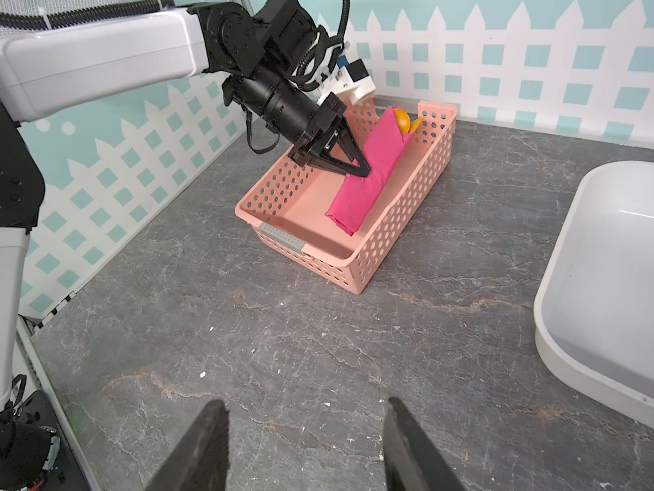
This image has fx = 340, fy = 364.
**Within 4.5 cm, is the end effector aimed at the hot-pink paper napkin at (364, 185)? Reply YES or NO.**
NO

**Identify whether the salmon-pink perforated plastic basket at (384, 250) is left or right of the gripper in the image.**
right

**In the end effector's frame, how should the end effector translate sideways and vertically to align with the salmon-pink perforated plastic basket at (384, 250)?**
right 10.9 cm; down 13.4 cm

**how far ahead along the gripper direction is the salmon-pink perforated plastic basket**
around 32.5 cm

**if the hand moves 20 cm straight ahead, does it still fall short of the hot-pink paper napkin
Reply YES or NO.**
YES

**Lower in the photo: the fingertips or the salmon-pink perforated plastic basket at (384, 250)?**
the fingertips

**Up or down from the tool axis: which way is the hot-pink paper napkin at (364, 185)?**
down

